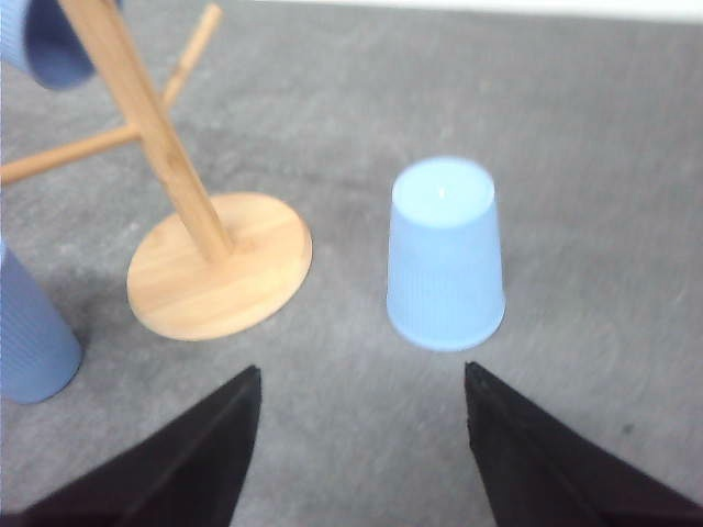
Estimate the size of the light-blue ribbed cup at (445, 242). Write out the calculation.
True span: about 12.6 cm
Endpoints: (445, 157), (445, 350)
Span in the image = 350 - 157 = 193 px
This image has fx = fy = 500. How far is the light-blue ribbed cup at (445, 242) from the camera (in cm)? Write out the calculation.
Distance = focal length * true span / span in the image = 500 * 12.6 / 193 = 32.6 cm
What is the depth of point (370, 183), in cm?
45.2
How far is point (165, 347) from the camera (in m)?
0.36
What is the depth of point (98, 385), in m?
0.35
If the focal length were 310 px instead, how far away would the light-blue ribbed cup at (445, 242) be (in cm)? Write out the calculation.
Distance = focal length * true span / span in the image = 310 * 12.6 / 193 = 20.2 cm
